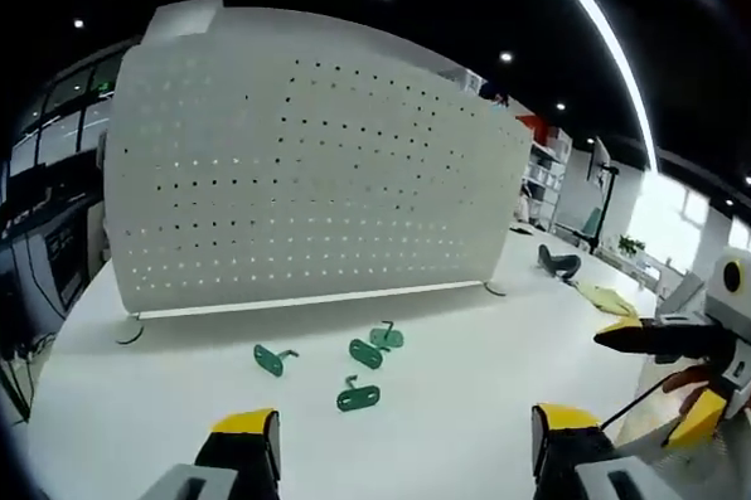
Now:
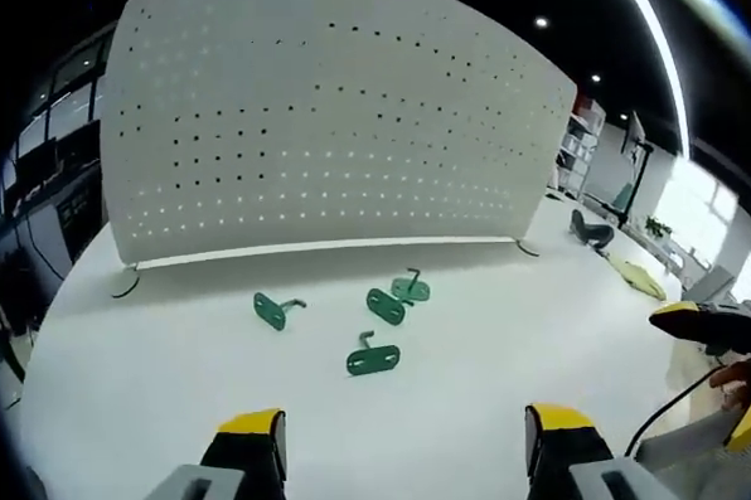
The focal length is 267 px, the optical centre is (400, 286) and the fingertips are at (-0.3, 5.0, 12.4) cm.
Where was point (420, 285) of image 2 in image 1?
[394, 333]
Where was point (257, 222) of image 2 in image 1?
[250, 281]
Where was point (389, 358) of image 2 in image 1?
[371, 396]
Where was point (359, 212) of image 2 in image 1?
[339, 271]
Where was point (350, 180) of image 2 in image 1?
[330, 243]
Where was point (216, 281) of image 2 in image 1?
[216, 333]
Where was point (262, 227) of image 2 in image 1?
[254, 285]
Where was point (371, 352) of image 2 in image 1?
[356, 392]
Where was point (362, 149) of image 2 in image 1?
[338, 215]
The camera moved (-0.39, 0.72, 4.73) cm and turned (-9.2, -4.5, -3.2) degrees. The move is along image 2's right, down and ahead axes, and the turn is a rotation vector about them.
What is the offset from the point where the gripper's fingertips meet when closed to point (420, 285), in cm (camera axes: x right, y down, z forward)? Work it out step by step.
Match in image 1: (394, 333)
Lens distortion: small
Corrected for the turn = (394, 333) rotated by (9.2, 4.5, 3.2) degrees = (414, 290)
Parallax in x = 414 - 420 = -6 px, too small to triangulate
Estimated depth: about 31.0 cm
Right of the camera = (x - centre x) * depth / focal length = (420 - 400) * 31.0 / 267 = 2.3 cm
Down from the camera = (y - centre y) * depth / focal length = (285 - 286) * 31.0 / 267 = -0.1 cm
Offset = (right, down, depth) - fingertips = (2.3, -0.1, 31.0) - (-0.3, 5.0, 12.4) = (2.6, -5.1, 18.6) cm
Between the fingers? no
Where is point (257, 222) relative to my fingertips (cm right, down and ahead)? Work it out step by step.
Match in image 1: (250, 281)
Lens distortion: too large to triangulate
Estimated depth: about 28.1 cm
Right of the camera: about -17.2 cm
Down from the camera: about -7.8 cm
Offset = (right, down, depth) - fingertips = (-17.2, -7.8, 28.1) - (-0.3, 5.0, 12.4) = (-16.9, -12.8, 15.7) cm
Between the fingers? no
